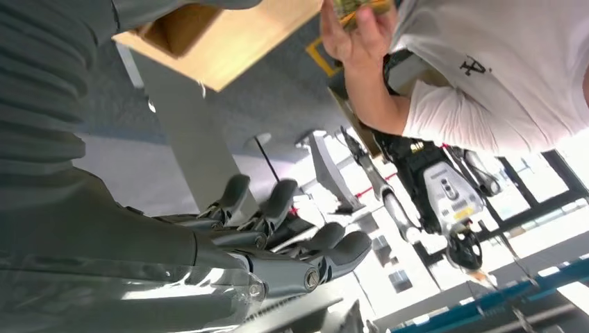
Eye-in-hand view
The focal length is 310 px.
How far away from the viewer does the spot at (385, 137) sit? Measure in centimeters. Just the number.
164.3
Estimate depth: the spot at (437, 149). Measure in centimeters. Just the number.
150.3
